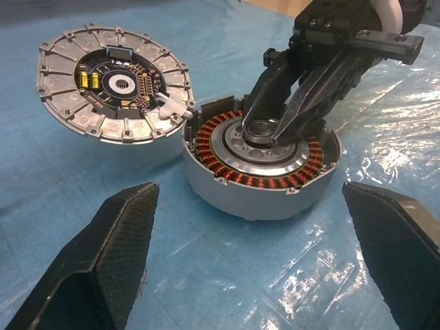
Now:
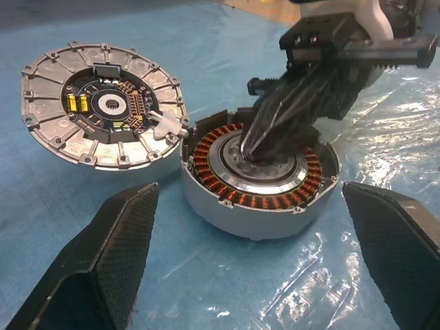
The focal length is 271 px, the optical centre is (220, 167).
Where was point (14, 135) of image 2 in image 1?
[26, 121]
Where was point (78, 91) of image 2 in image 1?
[91, 69]
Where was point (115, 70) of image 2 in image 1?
[127, 53]
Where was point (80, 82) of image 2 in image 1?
[93, 62]
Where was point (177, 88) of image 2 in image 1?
[185, 73]
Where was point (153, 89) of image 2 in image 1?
[162, 73]
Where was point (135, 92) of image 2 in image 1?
[145, 74]
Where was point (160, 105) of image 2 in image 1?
[168, 88]
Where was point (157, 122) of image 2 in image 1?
[163, 103]
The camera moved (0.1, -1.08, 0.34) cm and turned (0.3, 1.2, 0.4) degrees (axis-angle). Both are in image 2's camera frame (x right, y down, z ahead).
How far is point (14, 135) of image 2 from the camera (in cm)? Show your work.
Match in image 1: (26, 121)
Lens distortion: too large to triangulate
Depth ≈ 21.9 cm
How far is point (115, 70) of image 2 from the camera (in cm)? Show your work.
Match in image 1: (127, 53)
Lens distortion: small
With the camera's turn undone = (127, 53) rotated by (-0.3, -1.2, -0.4) degrees = (120, 54)
Parallax in y = 54 - 70 = -16 px
Pixels from centre = 54 - 167 = -113 px
Depth = (focal length * move down - pixels from centre * move ahead) / parallax = (271 * (-1.08) - (-113) * 0.34) / (-16) = (-292.68 - (-38.42)) / (-16) = -254.26 / (-16) = 15.9 cm
